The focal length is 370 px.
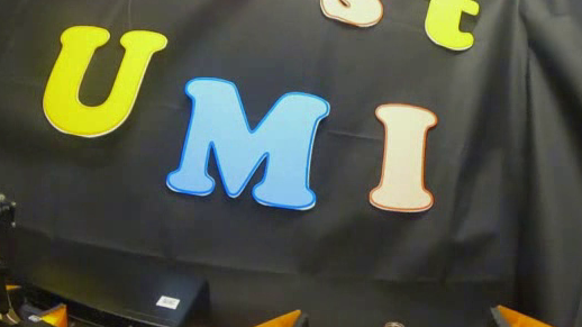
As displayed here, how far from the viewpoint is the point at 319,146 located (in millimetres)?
796

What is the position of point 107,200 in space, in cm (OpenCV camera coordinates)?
(-42.5, 9.0, 74.6)

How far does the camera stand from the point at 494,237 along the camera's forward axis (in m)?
0.79

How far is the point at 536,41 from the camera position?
2.770 feet

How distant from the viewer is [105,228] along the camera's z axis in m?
0.74

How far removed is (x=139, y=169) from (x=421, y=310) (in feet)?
2.44

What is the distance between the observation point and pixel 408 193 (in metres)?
0.80

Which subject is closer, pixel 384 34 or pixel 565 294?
pixel 565 294

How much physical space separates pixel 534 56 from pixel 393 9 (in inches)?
17.98

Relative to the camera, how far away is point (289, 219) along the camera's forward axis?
0.77 meters

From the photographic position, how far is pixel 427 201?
79.8cm

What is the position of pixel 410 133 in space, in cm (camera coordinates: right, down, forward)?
(27.9, -8.2, 81.5)

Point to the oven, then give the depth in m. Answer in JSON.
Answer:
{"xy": [123, 319], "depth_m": 0.401}

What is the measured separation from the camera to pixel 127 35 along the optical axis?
0.78m

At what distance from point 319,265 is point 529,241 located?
522 millimetres

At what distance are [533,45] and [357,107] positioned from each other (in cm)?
62.1
